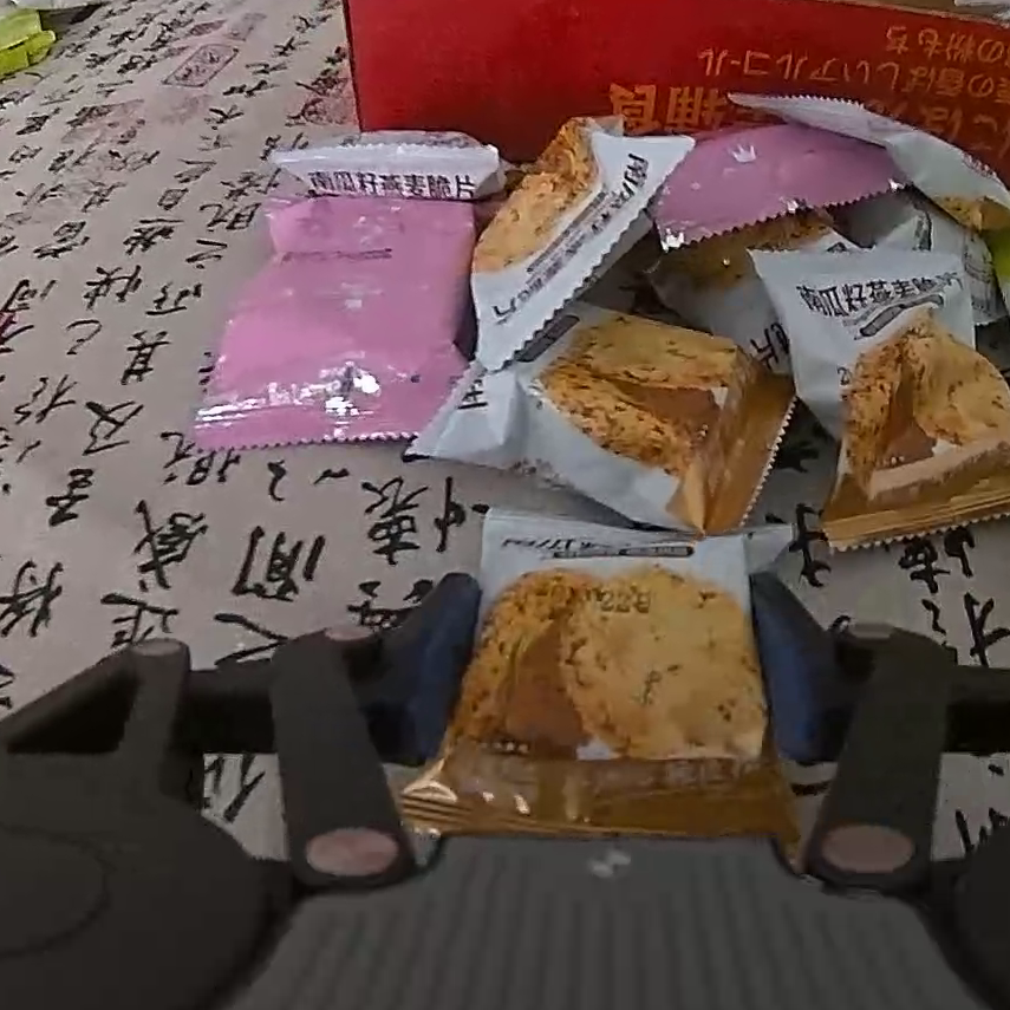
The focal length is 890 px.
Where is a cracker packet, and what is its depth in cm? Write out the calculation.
Pixel: (645, 416)
Opposite edges: (474, 367), (772, 458)
Apparent span = √((772 - 474)² + (458 - 367)²) = 312 px
Physical span ≈ 6.6 cm
Depth = focal length · physical span / apparent span = 890 · 6.6 / 312 = 18.8 cm
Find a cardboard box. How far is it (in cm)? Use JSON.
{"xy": [514, 0], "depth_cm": 26.2}
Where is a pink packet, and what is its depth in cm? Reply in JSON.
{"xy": [337, 341], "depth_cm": 20.6}
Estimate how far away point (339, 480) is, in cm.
19.9
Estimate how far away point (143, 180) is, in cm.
29.7
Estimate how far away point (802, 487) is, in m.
0.205
